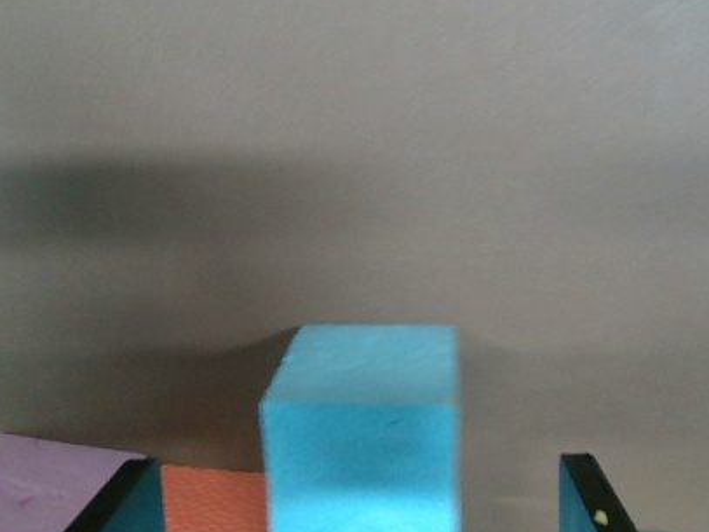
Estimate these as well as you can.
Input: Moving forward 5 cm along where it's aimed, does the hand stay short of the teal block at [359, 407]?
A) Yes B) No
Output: B
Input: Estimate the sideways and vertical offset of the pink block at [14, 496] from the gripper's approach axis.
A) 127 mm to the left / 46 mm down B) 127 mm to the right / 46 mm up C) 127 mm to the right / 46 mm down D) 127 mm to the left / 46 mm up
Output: A
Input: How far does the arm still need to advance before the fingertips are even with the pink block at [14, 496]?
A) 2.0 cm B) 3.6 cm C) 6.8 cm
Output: C
